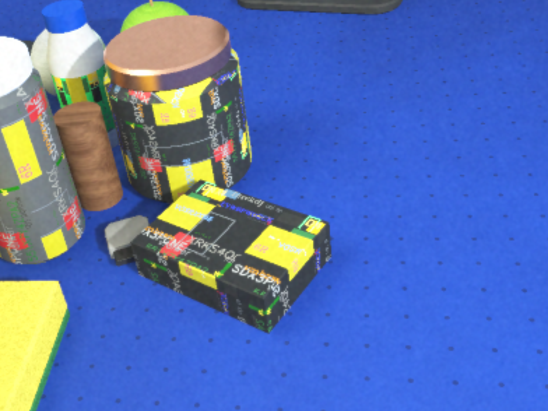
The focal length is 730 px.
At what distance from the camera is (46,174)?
1.380ft

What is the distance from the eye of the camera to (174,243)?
417 millimetres

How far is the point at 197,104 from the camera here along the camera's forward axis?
1.444ft

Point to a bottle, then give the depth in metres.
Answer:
(77, 59), 0.501 metres

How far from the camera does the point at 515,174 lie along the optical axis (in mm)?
483

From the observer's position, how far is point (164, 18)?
485 mm

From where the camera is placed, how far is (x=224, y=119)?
0.460 meters

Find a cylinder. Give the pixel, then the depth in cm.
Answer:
(88, 155), 46.5 cm

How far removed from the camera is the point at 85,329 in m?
0.409

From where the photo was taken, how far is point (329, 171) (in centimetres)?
50.4

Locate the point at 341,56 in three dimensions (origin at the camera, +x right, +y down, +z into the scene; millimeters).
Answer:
(59, -130, 633)

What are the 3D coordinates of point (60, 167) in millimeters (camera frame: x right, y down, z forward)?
(-130, -23, 432)

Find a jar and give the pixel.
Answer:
(9, 148)
